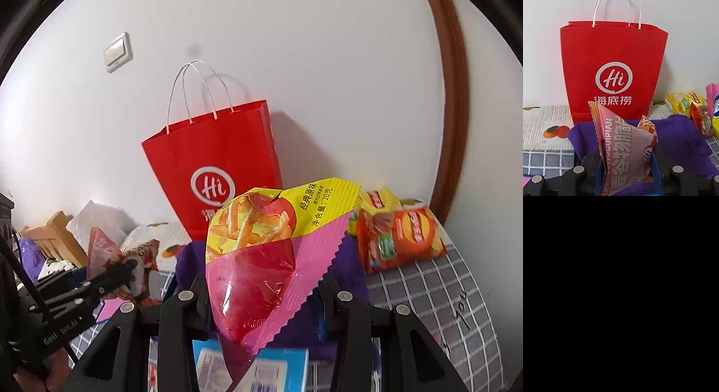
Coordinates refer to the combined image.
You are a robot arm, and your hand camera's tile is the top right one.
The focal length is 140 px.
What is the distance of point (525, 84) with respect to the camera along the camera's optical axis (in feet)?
1.270

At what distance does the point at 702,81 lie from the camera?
0.557 metres

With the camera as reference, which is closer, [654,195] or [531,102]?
[654,195]

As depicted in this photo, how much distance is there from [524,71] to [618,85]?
0.303 m

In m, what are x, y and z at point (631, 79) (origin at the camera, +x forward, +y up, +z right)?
(0.327, 0.043, 0.024)

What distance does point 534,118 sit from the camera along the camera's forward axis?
0.394 meters

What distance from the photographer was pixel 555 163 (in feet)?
0.925

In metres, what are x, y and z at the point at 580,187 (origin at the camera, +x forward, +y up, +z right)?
(0.063, -0.048, -0.022)

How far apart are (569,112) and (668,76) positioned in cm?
37.2

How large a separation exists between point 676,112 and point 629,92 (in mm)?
208

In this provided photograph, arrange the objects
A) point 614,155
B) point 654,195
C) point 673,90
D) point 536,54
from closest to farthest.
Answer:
point 614,155, point 654,195, point 536,54, point 673,90

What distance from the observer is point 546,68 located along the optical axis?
1.247ft

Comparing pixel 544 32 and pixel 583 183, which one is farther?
pixel 544 32

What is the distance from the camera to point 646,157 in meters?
0.096

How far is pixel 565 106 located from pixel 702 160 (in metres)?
0.454

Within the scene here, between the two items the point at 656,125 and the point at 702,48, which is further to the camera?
the point at 702,48

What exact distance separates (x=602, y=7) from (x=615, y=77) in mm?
201

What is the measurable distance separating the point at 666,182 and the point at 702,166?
1.038ft

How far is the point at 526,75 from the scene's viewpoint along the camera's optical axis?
0.373m

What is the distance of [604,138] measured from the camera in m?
0.089

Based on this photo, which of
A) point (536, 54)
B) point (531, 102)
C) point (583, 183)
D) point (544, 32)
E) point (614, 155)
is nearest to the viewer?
point (583, 183)

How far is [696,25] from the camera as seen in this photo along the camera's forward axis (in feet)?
1.298

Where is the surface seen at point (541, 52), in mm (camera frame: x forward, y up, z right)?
(349, 134, -231)
